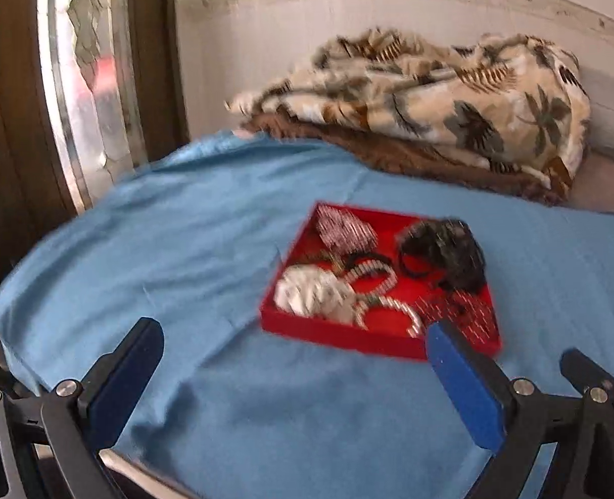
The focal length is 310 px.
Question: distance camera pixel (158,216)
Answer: 0.499 meters

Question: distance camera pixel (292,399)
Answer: 0.239 meters

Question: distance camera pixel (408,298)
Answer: 0.343 meters

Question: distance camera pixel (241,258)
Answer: 0.405 meters

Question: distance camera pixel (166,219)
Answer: 0.488 meters

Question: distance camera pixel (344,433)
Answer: 0.216 meters

